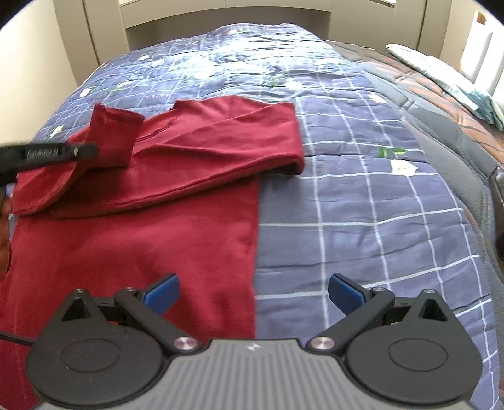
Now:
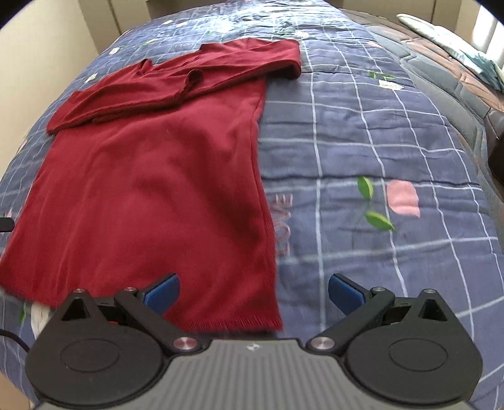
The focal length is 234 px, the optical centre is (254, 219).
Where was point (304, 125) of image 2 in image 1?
[311, 265]
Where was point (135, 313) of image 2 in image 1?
on the gripper
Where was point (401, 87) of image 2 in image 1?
[414, 169]
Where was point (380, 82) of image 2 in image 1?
[392, 164]
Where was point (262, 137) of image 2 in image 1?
[259, 290]
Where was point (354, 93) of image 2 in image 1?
[366, 192]
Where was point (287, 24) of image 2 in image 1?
[276, 69]
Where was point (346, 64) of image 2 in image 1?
[351, 137]
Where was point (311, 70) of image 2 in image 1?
[312, 152]
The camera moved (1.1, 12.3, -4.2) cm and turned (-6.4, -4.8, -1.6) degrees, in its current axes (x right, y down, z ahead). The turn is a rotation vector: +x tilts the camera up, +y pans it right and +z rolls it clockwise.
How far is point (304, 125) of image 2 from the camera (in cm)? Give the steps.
Same point in image 1: (311, 265)
Lens distortion: too large to triangulate
Depth by eye ≈ 23.9 cm
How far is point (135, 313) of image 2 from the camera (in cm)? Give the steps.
Same point in image 1: it moves with the camera, so can't triangulate
Depth by eye ≈ 6.9 cm
